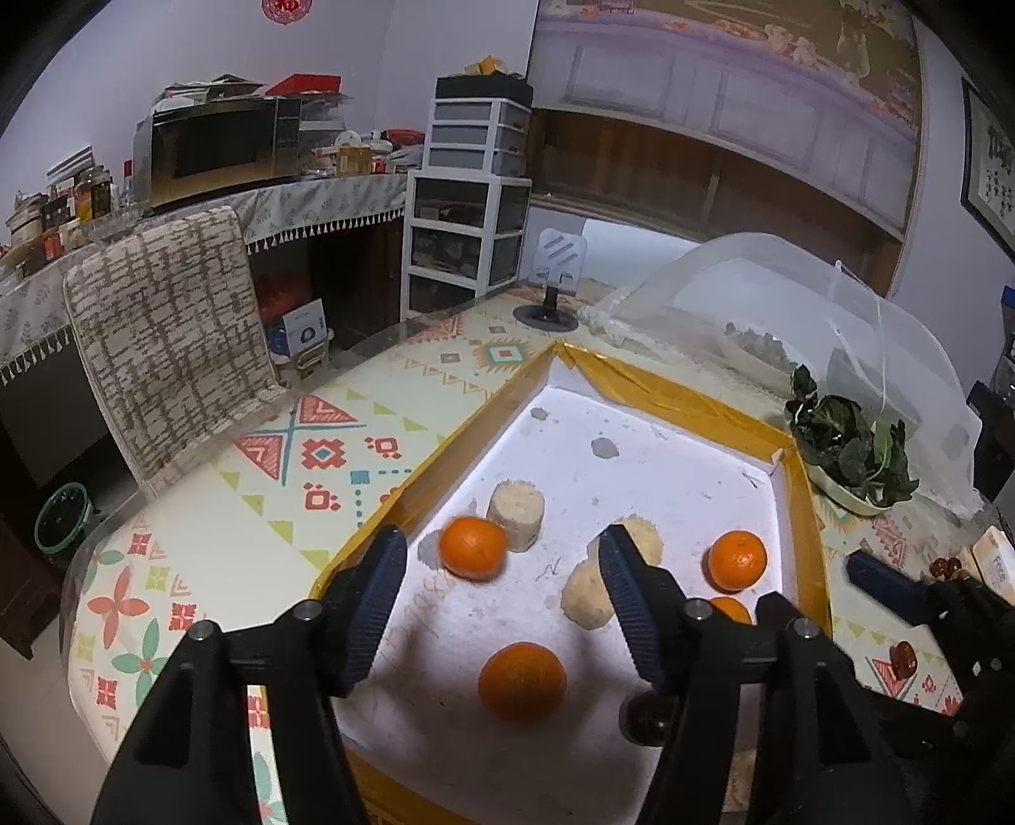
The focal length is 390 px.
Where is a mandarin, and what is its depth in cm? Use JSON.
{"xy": [474, 545], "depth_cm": 17.0}
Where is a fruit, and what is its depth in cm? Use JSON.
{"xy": [523, 683], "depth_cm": 12.3}
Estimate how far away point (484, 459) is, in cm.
25.5
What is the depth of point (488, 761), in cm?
11.4
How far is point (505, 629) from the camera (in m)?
0.166
